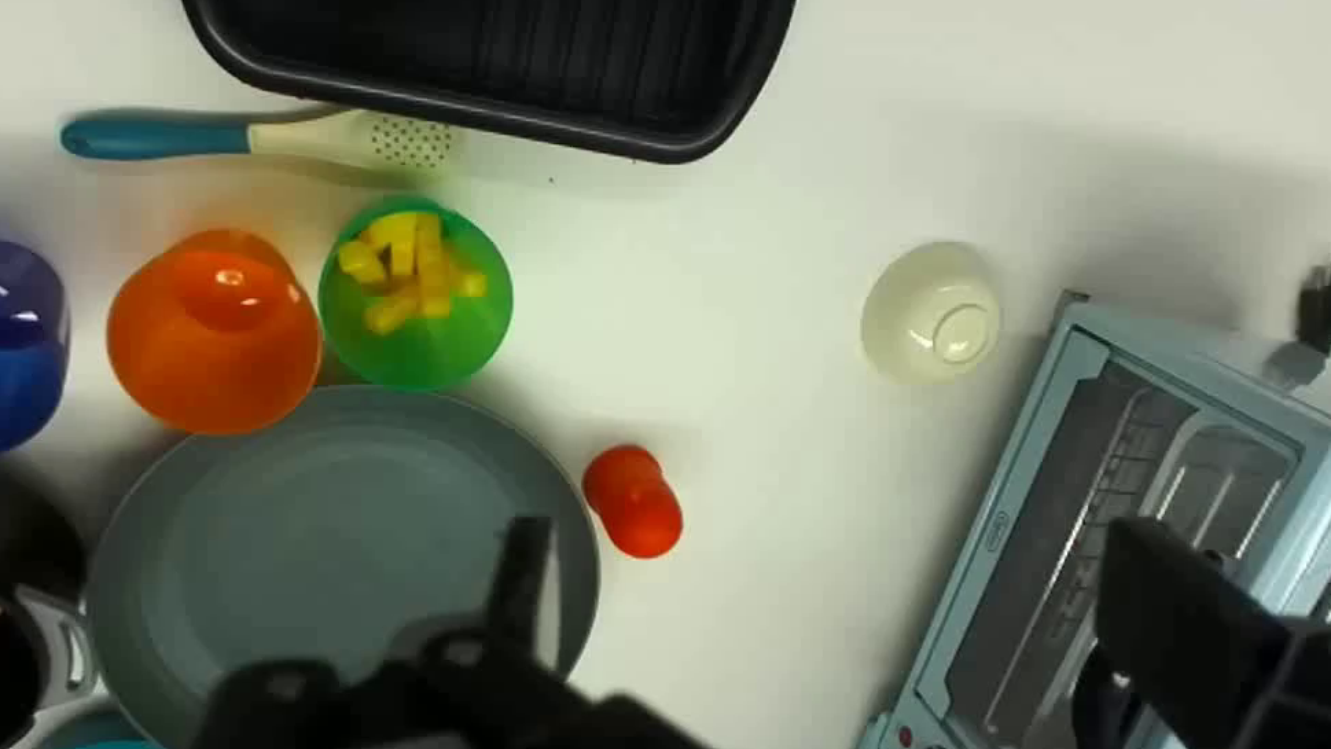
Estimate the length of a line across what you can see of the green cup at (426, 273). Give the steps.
Actual size ≈ 8.1 cm
Opposite edges: (374, 383), (455, 214)
Size in the image = √((455 - 374)² + (383 - 214)²) = 187 px
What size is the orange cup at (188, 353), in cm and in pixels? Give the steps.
Actual size ≈ 8.1 cm
Opposite edges: (126, 390), (301, 288)
Size in the image = √((301 - 126)² + (390 - 288)²) = 203 px
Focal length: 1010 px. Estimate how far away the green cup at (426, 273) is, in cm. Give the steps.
Depth = focal length · actual size / size in the image = 1010 · 8.1 / 187 = 43.7 cm
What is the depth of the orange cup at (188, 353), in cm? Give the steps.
Depth = focal length · actual size / size in the image = 1010 · 8.1 / 203 = 40.3 cm
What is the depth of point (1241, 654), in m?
0.12
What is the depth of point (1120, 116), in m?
0.54
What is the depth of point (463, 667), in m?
0.11
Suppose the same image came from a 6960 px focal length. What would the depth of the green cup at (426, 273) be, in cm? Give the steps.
Depth = focal length · actual size / size in the image = 6960 · 8.1 / 187 = 301.5 cm
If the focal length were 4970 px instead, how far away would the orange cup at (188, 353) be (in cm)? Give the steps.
Depth = focal length · actual size / size in the image = 4970 · 8.1 / 203 = 198.3 cm
